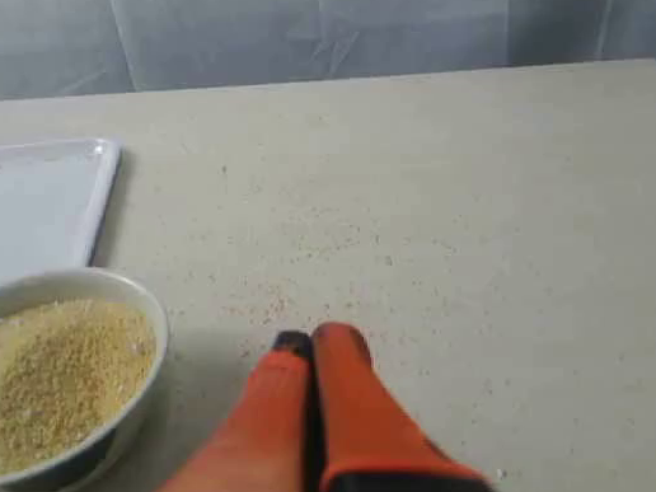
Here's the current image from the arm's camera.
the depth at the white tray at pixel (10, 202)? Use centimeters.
49.1 cm.

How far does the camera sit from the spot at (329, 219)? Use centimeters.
46.2 cm.

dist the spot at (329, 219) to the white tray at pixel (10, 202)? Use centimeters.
25.5 cm.

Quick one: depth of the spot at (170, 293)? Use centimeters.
40.5 cm.

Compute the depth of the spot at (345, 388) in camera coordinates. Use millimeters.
94 mm.

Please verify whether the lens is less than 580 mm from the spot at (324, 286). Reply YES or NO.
YES.

